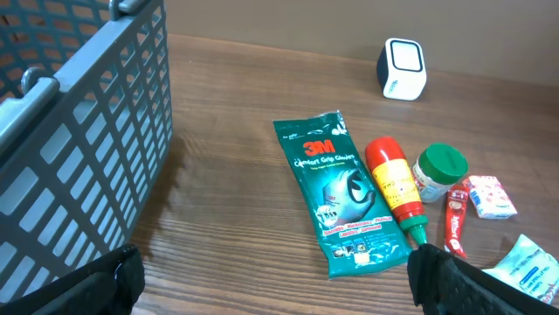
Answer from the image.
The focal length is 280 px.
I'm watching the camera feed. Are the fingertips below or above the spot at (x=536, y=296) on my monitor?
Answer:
above
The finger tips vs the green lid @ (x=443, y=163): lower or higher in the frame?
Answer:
lower
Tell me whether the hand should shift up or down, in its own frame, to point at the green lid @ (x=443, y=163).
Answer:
down
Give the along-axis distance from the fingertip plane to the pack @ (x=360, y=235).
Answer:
approx. 23.9 centimeters
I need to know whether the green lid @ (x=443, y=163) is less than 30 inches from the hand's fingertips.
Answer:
yes
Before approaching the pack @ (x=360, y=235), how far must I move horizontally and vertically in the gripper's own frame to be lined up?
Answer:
11.2 centimeters right and 20.1 centimeters down
